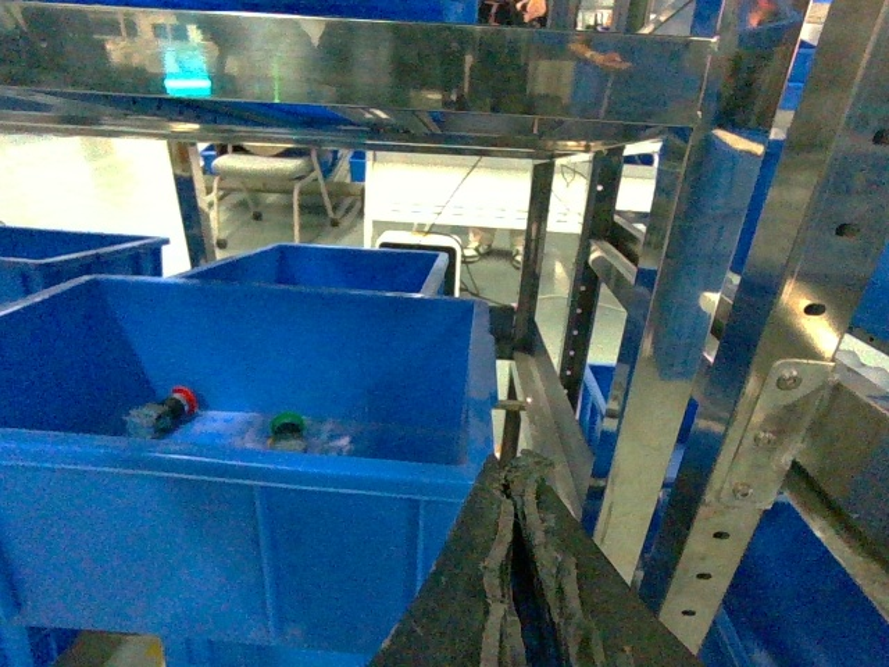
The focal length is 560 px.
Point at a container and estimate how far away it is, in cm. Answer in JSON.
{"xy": [292, 270], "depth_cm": 108.9}
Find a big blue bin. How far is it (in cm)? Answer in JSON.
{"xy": [199, 535], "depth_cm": 35.2}
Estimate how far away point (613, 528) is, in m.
0.393
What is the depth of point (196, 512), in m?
0.344
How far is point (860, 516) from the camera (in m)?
0.346
